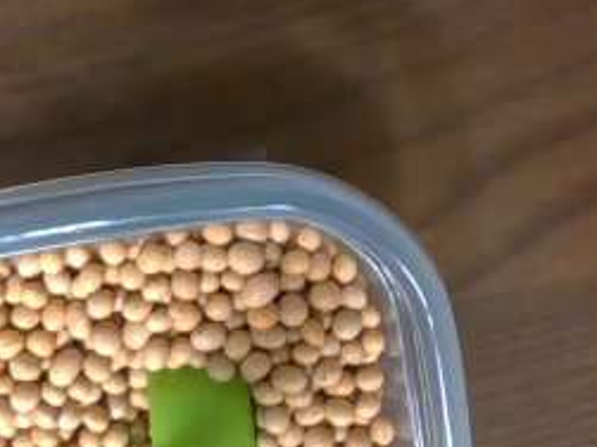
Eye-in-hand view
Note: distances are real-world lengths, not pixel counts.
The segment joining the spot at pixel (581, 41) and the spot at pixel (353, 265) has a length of 106 millimeters.
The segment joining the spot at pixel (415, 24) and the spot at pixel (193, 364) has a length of 114 millimeters.
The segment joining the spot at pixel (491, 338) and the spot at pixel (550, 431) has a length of 37 millimeters.
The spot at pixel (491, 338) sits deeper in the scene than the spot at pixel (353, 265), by 71 millimeters.
